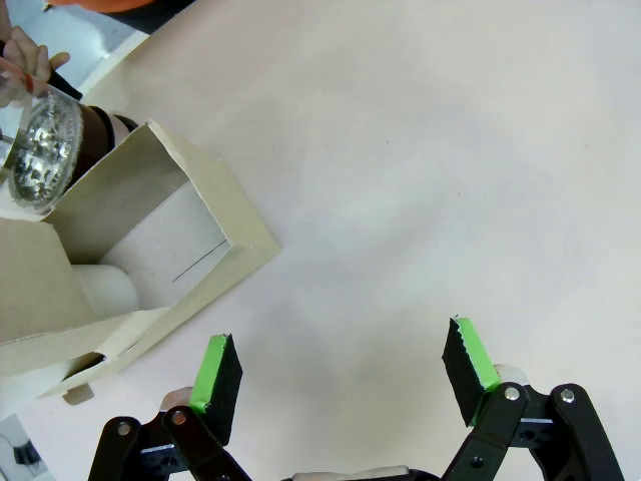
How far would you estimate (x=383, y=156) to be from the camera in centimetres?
23.9

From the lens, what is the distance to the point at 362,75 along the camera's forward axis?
9.63 inches

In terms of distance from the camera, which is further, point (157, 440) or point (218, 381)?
point (218, 381)

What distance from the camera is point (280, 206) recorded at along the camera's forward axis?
248 mm

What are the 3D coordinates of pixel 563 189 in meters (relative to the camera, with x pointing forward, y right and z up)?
(0.218, 0.174, 0.040)

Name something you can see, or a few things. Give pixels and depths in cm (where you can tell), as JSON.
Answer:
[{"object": "dark drink", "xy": [95, 125], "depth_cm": 20.8}, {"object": "bare worktop", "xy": [431, 149], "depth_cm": 23.4}, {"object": "brown cardboard carrier", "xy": [150, 239], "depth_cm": 26.3}, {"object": "glass press pot", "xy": [46, 149]}]

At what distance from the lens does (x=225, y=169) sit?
0.813 ft

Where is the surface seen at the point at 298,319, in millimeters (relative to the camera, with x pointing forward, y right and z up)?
(242, -14, -50)

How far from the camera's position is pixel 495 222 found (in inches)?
8.86

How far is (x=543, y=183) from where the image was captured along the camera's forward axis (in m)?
0.220

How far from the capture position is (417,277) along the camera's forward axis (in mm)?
232

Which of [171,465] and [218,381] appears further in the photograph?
[218,381]

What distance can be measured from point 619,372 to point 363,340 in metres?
0.211

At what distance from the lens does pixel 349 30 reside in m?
0.248

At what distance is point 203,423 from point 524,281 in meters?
0.217

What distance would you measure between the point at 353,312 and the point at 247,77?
0.631ft

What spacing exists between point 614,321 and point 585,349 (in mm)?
34

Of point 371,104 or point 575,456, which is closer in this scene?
point 575,456
